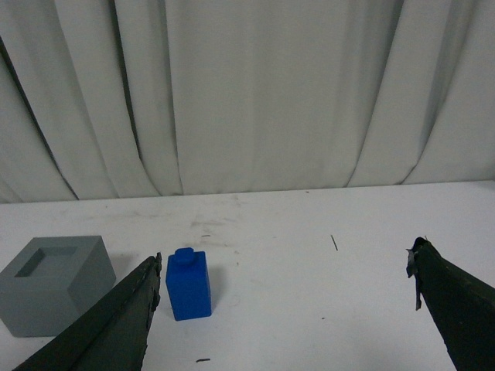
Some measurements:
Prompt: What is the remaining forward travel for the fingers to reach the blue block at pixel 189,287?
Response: roughly 16.9 cm

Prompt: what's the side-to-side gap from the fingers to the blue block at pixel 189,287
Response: 7.4 cm to the left

